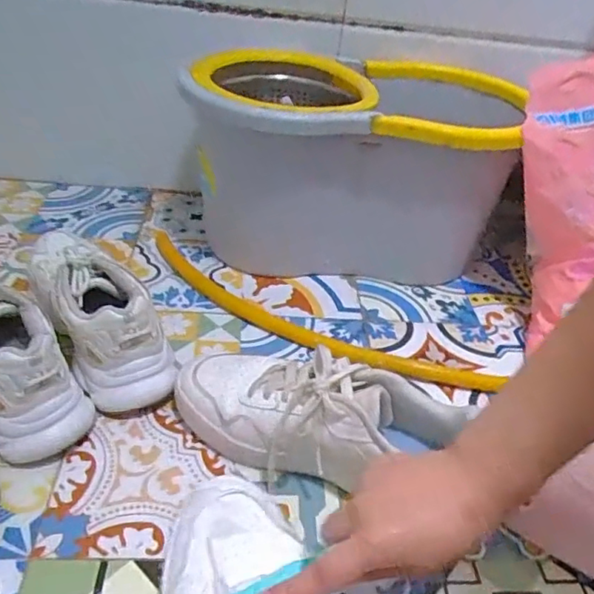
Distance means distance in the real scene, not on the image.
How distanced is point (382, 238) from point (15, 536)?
484mm

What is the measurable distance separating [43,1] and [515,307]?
72.1cm

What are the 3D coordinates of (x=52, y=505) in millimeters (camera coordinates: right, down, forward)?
(-200, 171, 457)

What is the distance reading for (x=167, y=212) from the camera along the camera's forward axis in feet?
2.703

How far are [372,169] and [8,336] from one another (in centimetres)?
41.4

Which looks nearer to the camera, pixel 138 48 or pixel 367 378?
pixel 367 378

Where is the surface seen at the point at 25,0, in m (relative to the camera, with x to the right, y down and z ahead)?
(-0.343, -0.375, 0.706)

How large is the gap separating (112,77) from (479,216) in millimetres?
592

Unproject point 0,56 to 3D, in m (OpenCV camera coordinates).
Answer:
(-0.426, -0.345, 0.801)

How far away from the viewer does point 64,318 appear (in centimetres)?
52.5

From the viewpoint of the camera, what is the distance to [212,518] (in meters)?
0.396

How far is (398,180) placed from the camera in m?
0.643

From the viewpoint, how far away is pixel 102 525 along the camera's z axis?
1.466 ft

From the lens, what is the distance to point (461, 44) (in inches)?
29.80

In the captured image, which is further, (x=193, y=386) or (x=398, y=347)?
(x=398, y=347)

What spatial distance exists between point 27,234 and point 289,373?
0.456m

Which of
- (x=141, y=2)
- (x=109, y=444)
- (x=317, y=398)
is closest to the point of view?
(x=317, y=398)

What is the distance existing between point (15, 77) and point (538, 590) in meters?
0.926

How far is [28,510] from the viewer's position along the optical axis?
0.455 meters

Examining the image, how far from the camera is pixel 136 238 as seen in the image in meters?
0.771

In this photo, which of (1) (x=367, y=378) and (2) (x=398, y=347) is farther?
(2) (x=398, y=347)

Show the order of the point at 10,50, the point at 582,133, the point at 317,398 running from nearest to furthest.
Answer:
the point at 317,398 → the point at 582,133 → the point at 10,50

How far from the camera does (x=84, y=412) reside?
0.497 metres
